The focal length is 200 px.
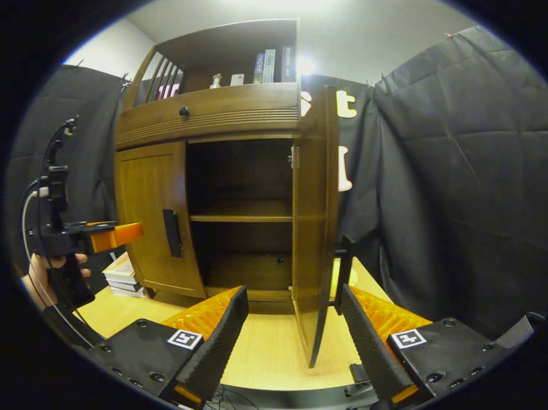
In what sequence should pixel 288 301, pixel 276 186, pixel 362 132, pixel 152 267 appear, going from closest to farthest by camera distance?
1. pixel 152 267
2. pixel 288 301
3. pixel 276 186
4. pixel 362 132

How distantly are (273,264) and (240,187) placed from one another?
40.5cm

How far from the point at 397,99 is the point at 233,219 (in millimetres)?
1160

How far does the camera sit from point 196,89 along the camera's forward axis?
30.07 inches

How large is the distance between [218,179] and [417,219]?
996mm

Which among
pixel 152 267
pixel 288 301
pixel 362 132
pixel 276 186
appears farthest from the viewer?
pixel 362 132

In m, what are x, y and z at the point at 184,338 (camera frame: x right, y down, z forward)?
(-0.045, 0.070, 0.064)

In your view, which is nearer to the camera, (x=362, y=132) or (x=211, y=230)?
(x=211, y=230)

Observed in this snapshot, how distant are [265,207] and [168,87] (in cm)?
81.6

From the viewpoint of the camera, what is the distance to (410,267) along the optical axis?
810mm

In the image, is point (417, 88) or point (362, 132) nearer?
point (417, 88)

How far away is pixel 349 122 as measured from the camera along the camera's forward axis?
3.607 ft

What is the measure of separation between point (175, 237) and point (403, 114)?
4.014 feet

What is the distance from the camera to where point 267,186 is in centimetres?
85.0

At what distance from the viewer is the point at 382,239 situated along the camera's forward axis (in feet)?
3.43

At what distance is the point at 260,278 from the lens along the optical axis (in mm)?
684

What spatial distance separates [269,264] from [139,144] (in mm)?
706

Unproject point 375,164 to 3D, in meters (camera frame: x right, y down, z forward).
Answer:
(0.637, -0.300, 1.096)

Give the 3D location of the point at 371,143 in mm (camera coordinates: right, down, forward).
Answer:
(618, -459, 1094)

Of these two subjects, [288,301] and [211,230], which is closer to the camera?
[288,301]

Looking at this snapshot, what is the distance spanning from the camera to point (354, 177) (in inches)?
44.48

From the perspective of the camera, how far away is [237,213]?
53.8 centimetres

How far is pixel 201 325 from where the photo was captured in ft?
0.28
